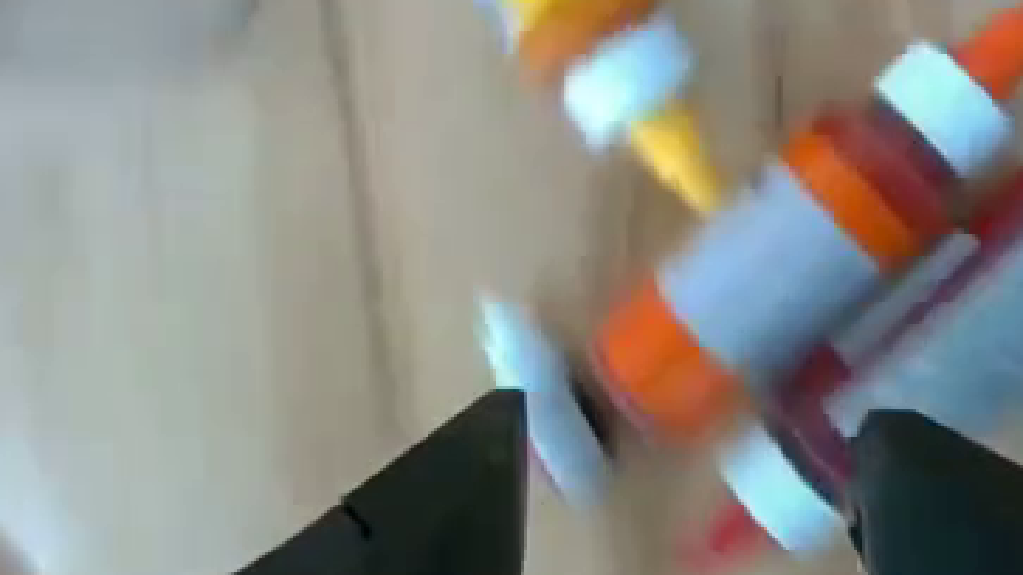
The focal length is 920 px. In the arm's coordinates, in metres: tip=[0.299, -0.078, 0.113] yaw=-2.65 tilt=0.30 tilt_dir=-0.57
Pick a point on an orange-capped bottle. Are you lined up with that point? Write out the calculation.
Orange-capped bottle: pixel (793, 269)
Going straight down, the gripper lands at: (725, 337)
Gap right in the picture ~ 0.013 m
Gap up in the picture ~ 0.014 m
Picture right, in the arm's axes = (cos(yaw), sin(yaw)) = (cos(-2.65), sin(-2.65)) = (-0.882, -0.472)
Picture up, in the arm's axes = (-sin(yaw), cos(yaw)) = (0.472, -0.882)
Move = gap right * picture right + gap up * picture up = 0.013 * (-0.882, -0.472) + 0.014 * (0.472, -0.882) = (-0.005, -0.018) m
New position = tip + move = (0.299, -0.078) + (-0.005, -0.018) = (0.294, -0.096) m
Length of the move = sqrt((-0.005)**2 + (-0.018)**2) = 0.019 m
Lined up (within 0.02 m)? 0.019 < 0.02, so yes
